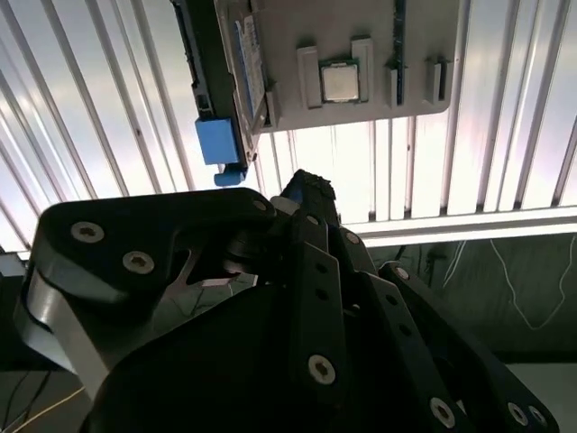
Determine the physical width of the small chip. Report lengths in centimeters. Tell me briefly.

3.1 centimeters or so.

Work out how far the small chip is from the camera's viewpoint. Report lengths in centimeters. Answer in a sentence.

The small chip sits about 31.8 centimeters away.

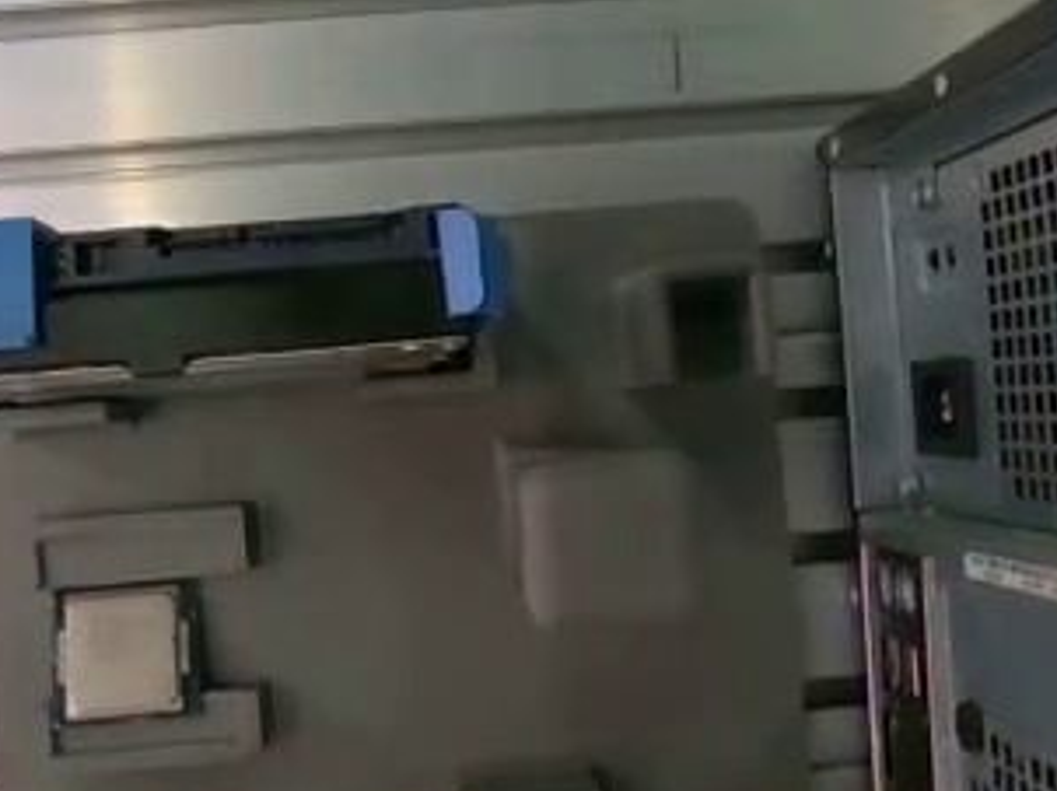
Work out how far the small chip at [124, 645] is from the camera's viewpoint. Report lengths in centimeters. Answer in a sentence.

The small chip at [124, 645] sits about 35.7 centimeters away.

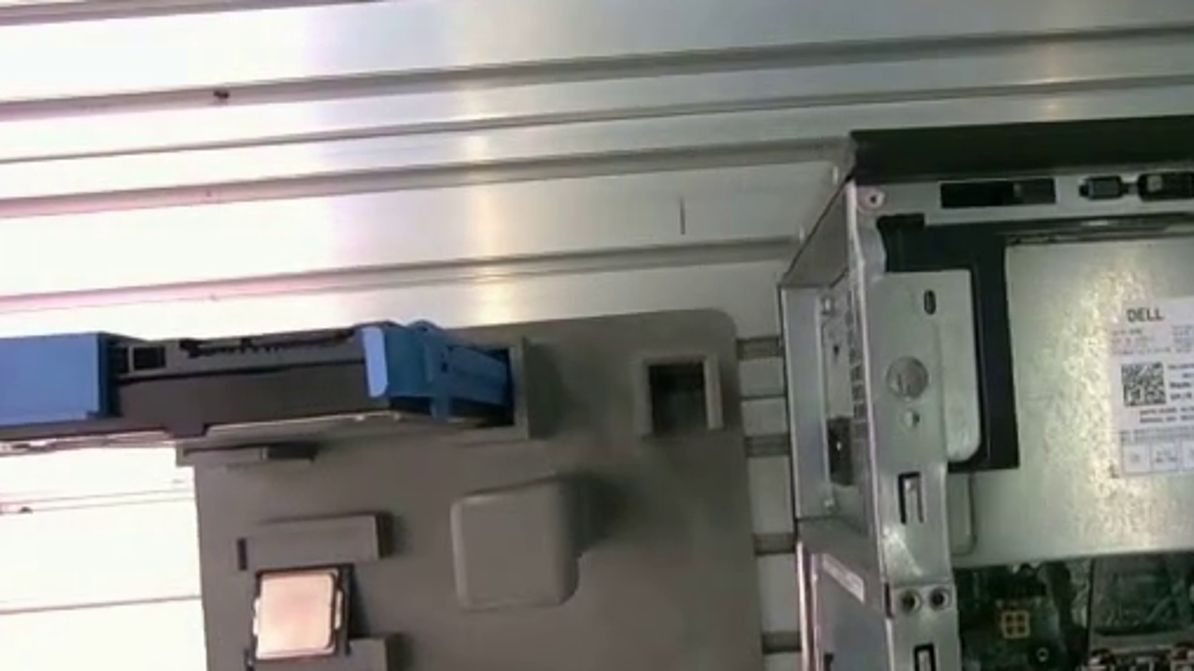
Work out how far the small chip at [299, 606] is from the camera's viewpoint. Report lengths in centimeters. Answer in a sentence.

The small chip at [299, 606] sits about 35.6 centimeters away.

